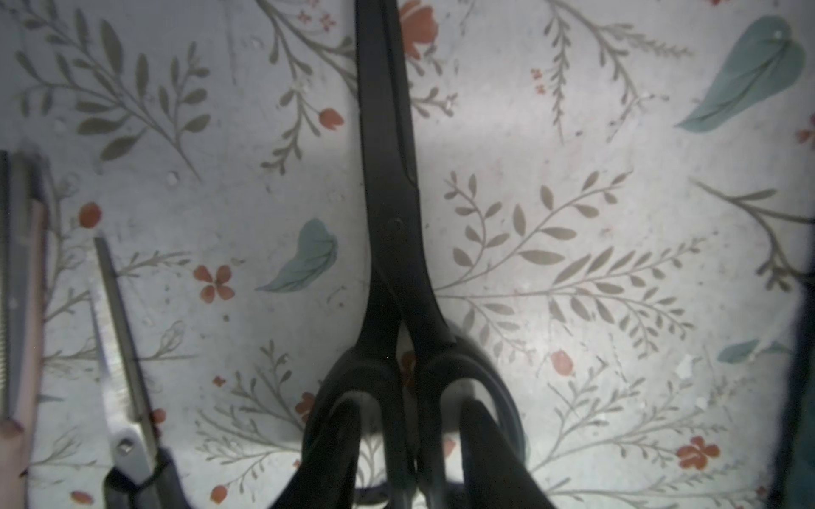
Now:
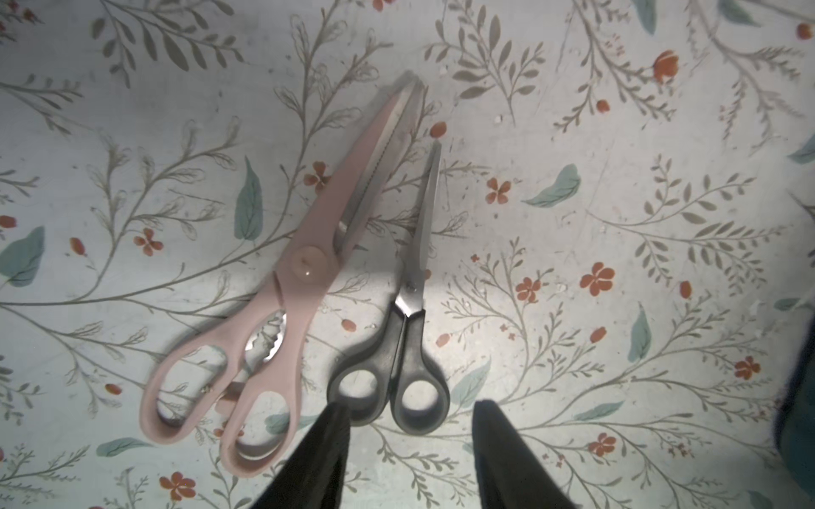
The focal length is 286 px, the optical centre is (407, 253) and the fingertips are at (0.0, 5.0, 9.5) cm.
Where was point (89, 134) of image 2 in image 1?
out of view
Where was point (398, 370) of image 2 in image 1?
out of view
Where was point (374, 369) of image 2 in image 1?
out of view
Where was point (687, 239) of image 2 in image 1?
[540, 290]
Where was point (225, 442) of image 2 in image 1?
out of view
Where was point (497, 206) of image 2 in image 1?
[222, 304]
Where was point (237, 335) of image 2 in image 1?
out of view
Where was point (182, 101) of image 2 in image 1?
out of view
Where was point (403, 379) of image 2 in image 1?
out of view
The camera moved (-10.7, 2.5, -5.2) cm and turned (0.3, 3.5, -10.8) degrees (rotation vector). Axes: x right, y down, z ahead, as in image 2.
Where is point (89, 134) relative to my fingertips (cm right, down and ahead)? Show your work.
Same point in image 1: out of view, so can't triangulate
Depth by eye ≈ 12.5 cm
Right of the camera ≈ -14.0 cm
Down from the camera ≈ -4.9 cm
Offset = (right, down, depth) - fingertips = (-14.0, -4.9, 12.5) - (0.0, 5.0, 9.5) = (-14.0, -9.9, 3.0) cm
Between the fingers? no
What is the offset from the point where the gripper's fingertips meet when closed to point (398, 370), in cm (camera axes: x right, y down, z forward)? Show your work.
Same point in image 1: out of view, so can't triangulate
Depth by eye ≈ 14.7 cm
Right of the camera ≈ -0.5 cm
Down from the camera ≈ 5.7 cm
Offset = (right, down, depth) - fingertips = (-0.5, 5.7, 14.7) - (0.0, 5.0, 9.5) = (-0.5, 0.7, 5.2) cm
Between the fingers? no
